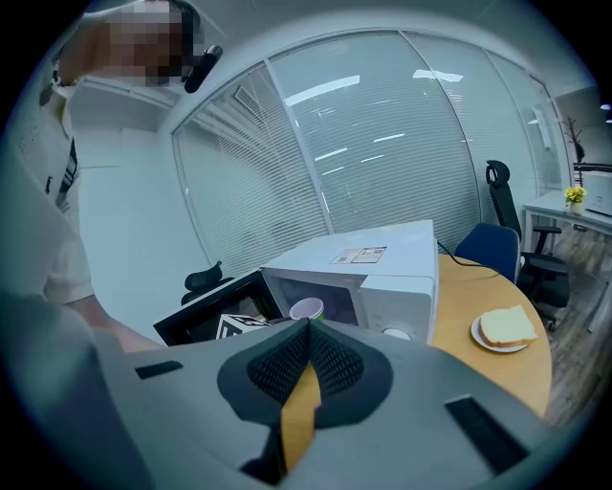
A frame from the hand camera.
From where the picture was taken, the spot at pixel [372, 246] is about 29.6 cm away.
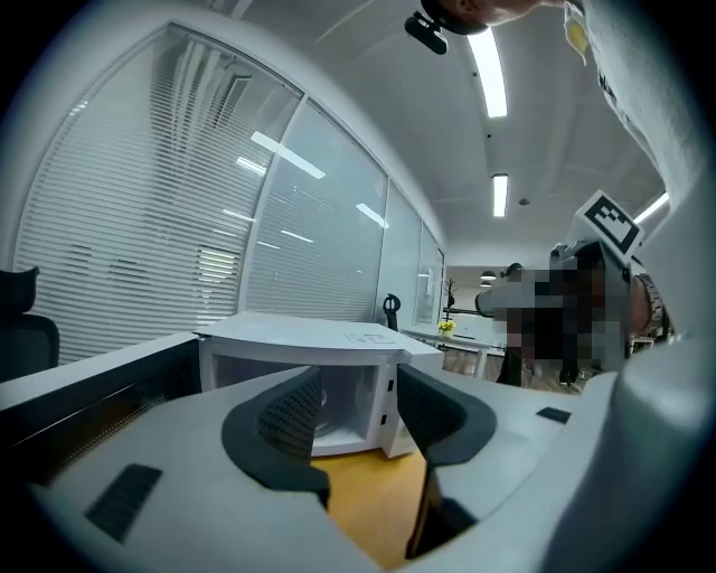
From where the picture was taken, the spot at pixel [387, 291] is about 180.3 cm away.
